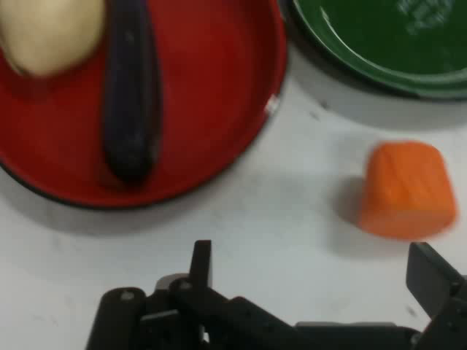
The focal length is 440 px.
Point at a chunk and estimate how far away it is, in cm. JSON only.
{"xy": [405, 189], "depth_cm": 25.8}
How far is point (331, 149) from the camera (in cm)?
32.8
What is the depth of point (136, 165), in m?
0.30
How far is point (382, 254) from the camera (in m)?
0.30
